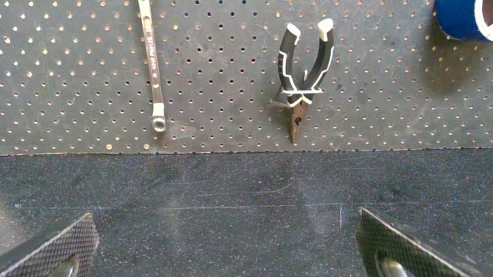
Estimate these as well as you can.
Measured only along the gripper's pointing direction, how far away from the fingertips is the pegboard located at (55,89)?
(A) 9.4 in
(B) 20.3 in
(A) 9.4 in
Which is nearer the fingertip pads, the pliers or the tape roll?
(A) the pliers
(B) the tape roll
(A) the pliers
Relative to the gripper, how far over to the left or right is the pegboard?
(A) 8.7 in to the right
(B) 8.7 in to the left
(B) 8.7 in to the left
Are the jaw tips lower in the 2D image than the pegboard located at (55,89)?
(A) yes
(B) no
(A) yes
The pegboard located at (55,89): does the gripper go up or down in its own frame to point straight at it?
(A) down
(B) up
(A) down
